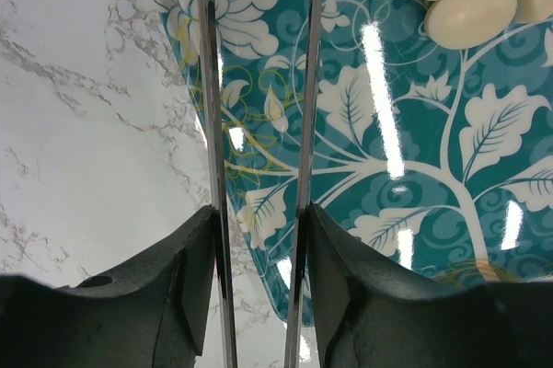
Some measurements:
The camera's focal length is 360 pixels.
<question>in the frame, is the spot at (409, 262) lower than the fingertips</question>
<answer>Yes</answer>
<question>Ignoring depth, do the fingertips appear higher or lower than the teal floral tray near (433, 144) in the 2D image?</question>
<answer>Lower</answer>
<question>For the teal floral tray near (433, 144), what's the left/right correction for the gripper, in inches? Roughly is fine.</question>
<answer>Right by 4 inches</answer>
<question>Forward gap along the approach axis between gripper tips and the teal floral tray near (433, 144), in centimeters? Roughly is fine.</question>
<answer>~6 centimeters</answer>
